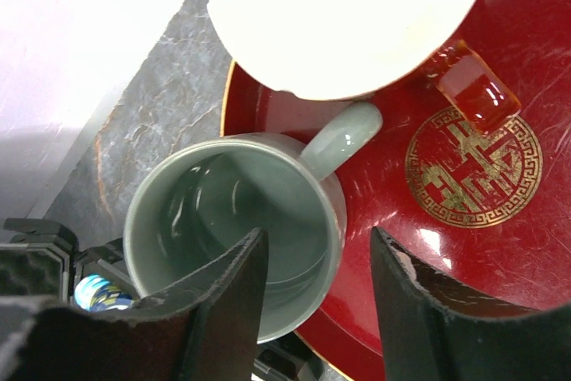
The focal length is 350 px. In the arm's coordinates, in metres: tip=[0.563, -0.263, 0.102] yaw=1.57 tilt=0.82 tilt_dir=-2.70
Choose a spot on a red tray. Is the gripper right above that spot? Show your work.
Red tray: pixel (519, 207)
Where the gripper would land: (369, 203)
Gap right in the image ≈ 0.083 m
Gap up in the image ≈ 0.003 m
Image right, in the arm's axes = (cos(yaw), sin(yaw)) = (cos(1.57), sin(1.57)) = (0.001, 1.000)
Image up, in the arm's axes = (-sin(yaw), cos(yaw)) = (-1.000, 0.001)
Move = gap right · image right + gap up · image up = 0.083 · (0.001, 1.000) + 0.003 · (-1.000, 0.001) = (-0.003, 0.083) m
Goal = tip + move = (0.563, -0.263) + (-0.003, 0.083) = (0.560, -0.180) m
Length of the move = √((-0.003)² + 0.083²) = 0.083 m
Lined up (within 0.02 m)? 0.083 ≥ 0.02, so no
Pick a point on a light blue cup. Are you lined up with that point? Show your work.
Light blue cup: pixel (248, 181)
Where the gripper would land: (369, 203)
Gap right in the image ≈ -0.056 m
Gap up in the image ≈ 0.017 m
Image right, in the arm's axes = (cos(yaw), sin(yaw)) = (cos(1.57), sin(1.57)) = (0.001, 1.000)
Image up, in the arm's axes = (-sin(yaw), cos(yaw)) = (-1.000, 0.001)
Move = gap right · image right + gap up · image up = -0.056 · (0.001, 1.000) + 0.017 · (-1.000, 0.001) = (-0.017, -0.056) m
Goal = tip + move = (0.563, -0.263) + (-0.017, -0.056) = (0.546, -0.319) m
Length of the move = √((-0.017)² + (-0.056)²) = 0.059 m
Lined up (within 0.02 m)? 0.059 ≥ 0.02, so no
